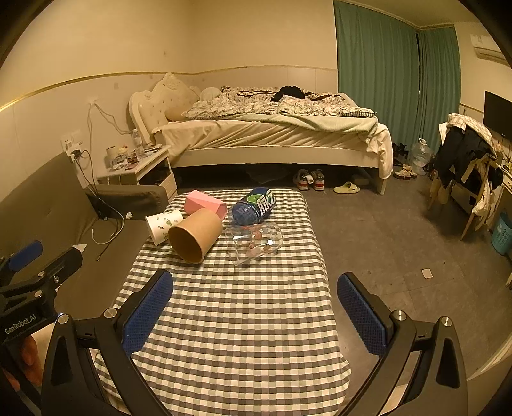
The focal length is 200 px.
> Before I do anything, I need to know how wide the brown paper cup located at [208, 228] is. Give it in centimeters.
roughly 7.4 centimeters
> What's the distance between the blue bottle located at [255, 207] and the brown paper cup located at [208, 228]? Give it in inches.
Straight line: 4.4 inches.
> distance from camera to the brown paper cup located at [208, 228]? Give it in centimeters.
Close to 36.9 centimeters.
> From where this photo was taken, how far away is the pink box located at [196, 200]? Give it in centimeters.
About 46.1 centimeters.
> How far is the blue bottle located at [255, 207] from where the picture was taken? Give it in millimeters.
The blue bottle located at [255, 207] sits about 422 millimeters away.
